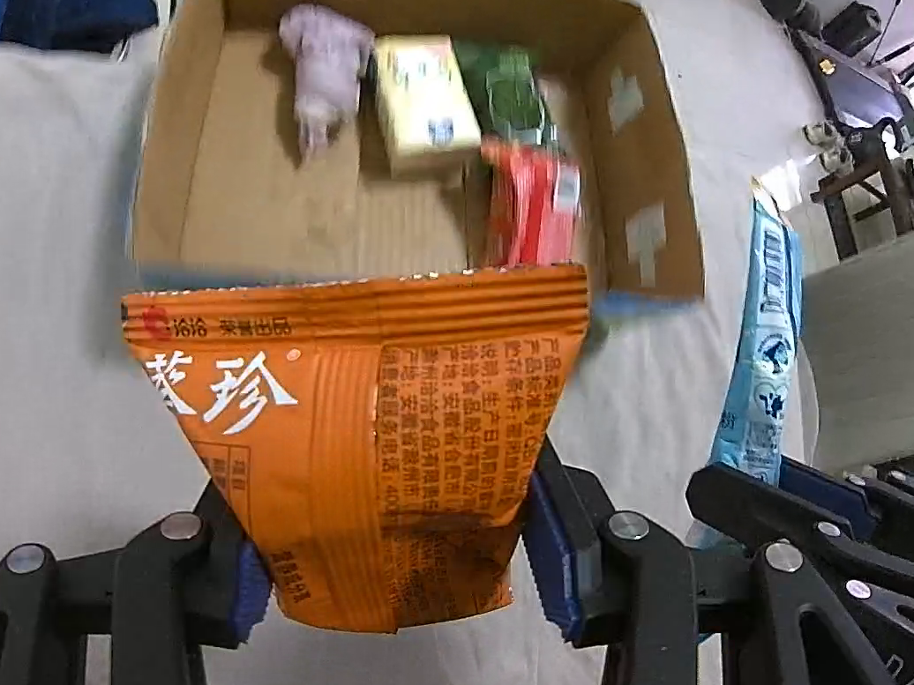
If a second camera were placed far out along the first camera's view direction, facing back at it, which object would it see as closer, the blue packet at pixel column 763, row 334 or the yellow pack at pixel column 423, row 105?
=> the yellow pack
Would the blue packet at pixel column 763, row 334 have to move leftward in the picture to reach its centre?
=> yes
Which object has less sideways clearance from the picture's right border, the yellow pack at pixel column 423, row 105 or the blue packet at pixel column 763, row 334?
=> the blue packet
Were the pale purple plush swapped with the green pack at pixel column 507, row 87, would the pale purple plush move toward the left side of the frame?
=> no
From the camera's view, to catch the pale purple plush before it topples sideways into the red pack at pixel column 534, row 202, put the support on its right or left side?
=> right
After flipping this image so left swaps with right, is the open cardboard box at pixel column 256, row 202 on the right or left?
=> right
